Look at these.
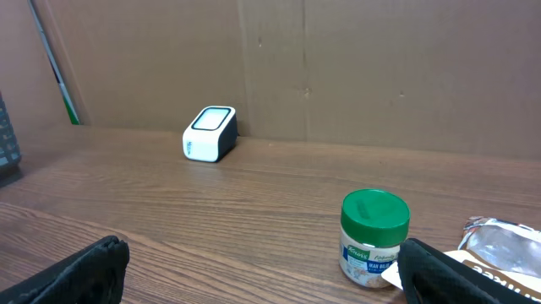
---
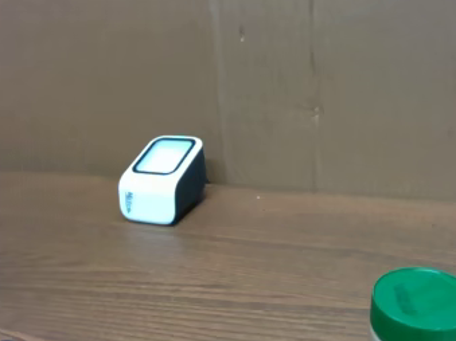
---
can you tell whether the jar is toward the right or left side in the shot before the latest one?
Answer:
Right.
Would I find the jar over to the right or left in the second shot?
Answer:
Right.
